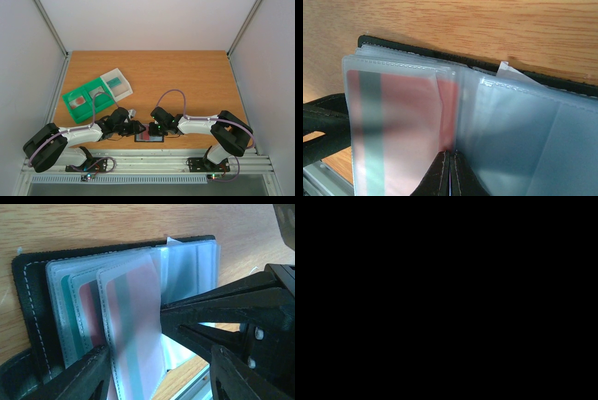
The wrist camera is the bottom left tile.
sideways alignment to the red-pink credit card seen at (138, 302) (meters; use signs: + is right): -0.013
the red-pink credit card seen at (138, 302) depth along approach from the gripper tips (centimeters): 2.8
